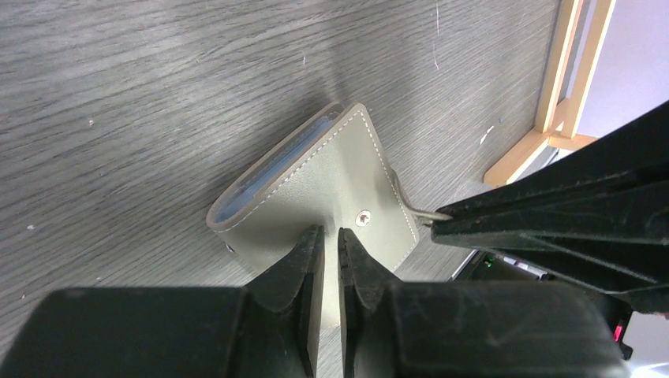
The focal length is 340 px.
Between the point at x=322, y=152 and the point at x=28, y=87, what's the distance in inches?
~3.5 inches
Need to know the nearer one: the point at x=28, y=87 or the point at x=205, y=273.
the point at x=28, y=87
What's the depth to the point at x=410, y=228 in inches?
~7.4 inches
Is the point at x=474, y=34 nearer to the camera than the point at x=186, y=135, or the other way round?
the point at x=186, y=135
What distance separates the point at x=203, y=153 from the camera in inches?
~4.8 inches
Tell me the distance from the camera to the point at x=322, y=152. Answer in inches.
~5.3 inches
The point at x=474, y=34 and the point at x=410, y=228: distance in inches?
~6.0 inches
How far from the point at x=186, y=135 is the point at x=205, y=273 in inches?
~2.3 inches
